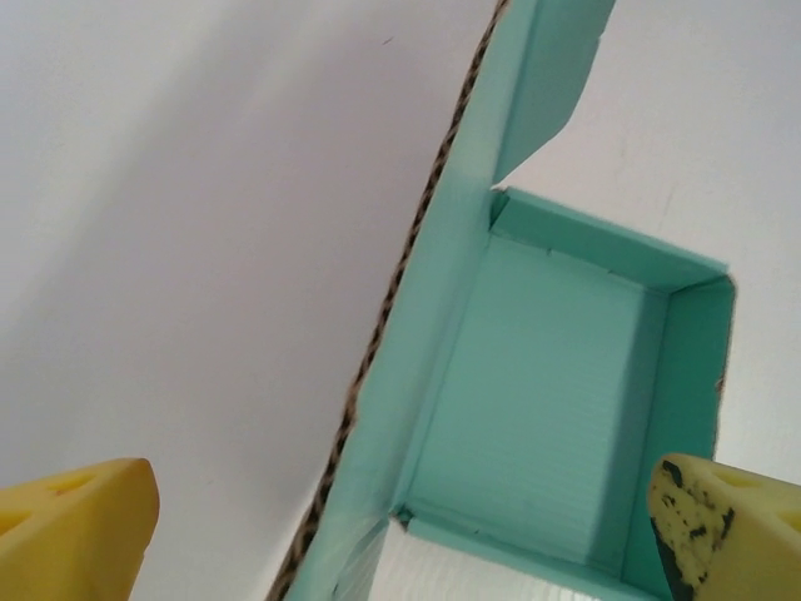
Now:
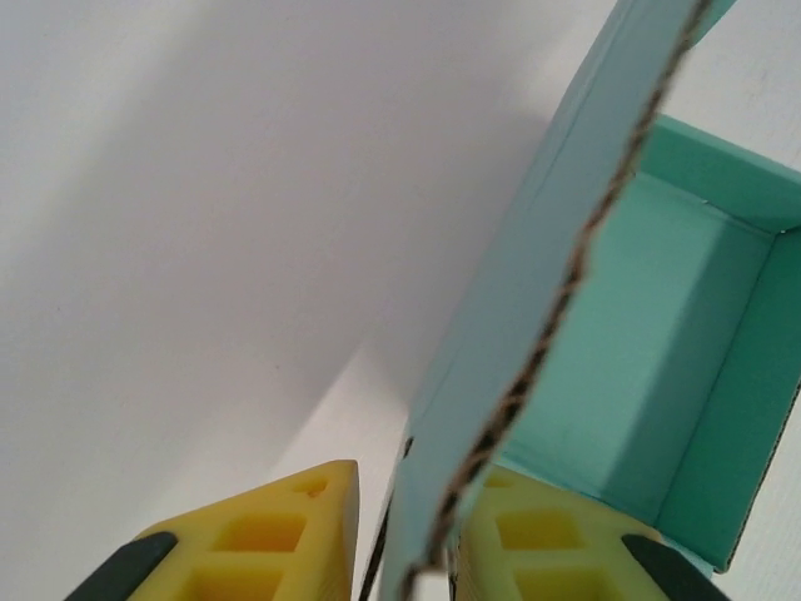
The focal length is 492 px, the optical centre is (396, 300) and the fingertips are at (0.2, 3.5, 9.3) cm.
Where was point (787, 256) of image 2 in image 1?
[683, 312]
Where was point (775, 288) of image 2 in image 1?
[680, 343]
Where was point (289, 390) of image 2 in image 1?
[233, 489]
